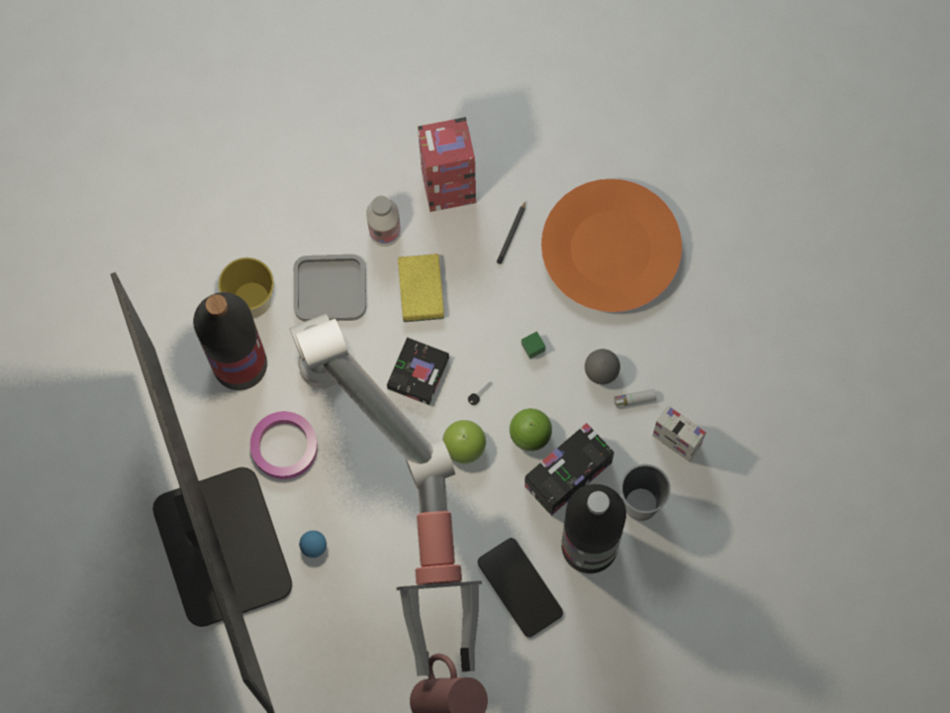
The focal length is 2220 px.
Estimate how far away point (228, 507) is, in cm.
344.7
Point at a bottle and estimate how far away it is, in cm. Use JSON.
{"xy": [383, 221], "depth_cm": 348.0}
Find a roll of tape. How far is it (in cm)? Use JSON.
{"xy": [275, 421], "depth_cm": 347.2}
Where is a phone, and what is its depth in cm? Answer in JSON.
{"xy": [520, 587], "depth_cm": 340.9}
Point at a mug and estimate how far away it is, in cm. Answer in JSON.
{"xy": [448, 692], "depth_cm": 316.1}
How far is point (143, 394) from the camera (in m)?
3.509
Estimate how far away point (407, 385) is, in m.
3.480
